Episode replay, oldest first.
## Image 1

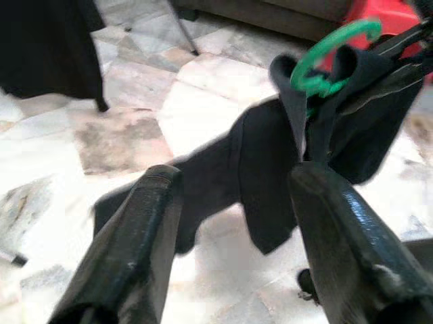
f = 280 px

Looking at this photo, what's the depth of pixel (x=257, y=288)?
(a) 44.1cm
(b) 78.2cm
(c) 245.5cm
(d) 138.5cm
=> b
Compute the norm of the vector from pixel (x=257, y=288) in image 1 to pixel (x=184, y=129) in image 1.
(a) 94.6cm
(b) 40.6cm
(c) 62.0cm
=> c
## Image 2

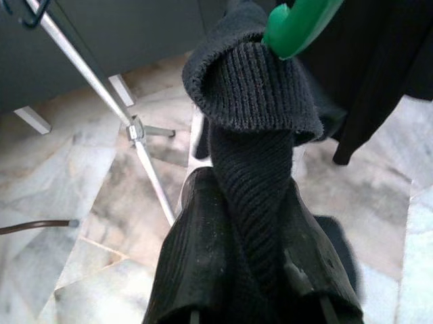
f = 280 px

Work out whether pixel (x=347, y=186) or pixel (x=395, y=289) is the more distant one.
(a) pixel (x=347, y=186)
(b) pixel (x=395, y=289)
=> a
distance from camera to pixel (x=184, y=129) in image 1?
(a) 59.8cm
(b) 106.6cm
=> b
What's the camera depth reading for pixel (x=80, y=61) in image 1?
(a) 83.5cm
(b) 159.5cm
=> a
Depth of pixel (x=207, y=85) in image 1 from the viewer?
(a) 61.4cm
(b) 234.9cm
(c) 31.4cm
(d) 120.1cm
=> d
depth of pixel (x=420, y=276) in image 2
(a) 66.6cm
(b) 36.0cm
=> a
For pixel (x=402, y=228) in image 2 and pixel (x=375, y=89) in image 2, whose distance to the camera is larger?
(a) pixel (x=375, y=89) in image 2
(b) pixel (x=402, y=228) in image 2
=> b
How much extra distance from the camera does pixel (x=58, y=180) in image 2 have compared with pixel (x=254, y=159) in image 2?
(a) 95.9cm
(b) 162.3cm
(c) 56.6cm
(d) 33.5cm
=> a
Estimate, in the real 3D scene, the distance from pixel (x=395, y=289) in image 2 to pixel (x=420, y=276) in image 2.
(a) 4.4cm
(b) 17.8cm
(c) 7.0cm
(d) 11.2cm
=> c
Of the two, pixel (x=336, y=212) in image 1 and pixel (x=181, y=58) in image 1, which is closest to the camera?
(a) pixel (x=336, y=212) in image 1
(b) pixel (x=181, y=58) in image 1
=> a
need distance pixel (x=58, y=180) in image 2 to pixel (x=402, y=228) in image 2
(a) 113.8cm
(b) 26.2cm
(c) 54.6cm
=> a
